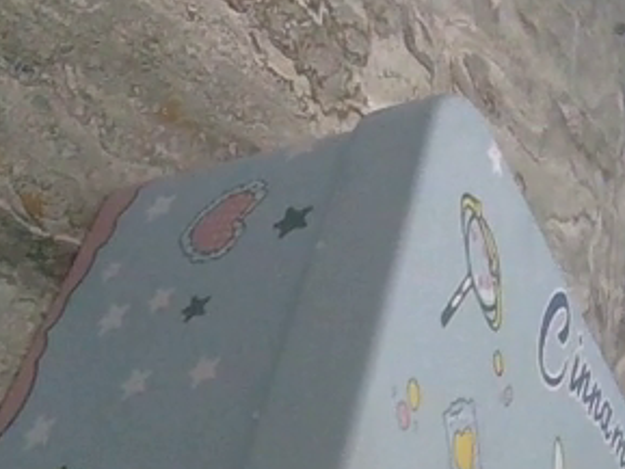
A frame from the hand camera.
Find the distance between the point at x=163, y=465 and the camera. approx. 10.9 centimetres
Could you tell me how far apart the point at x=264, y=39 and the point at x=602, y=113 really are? approx. 37.3 centimetres
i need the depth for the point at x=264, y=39 approx. 23.9 centimetres
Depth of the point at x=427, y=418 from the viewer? approx. 11.1 centimetres
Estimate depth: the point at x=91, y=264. approx. 15.7 centimetres
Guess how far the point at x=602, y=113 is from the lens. approx. 55.9 centimetres
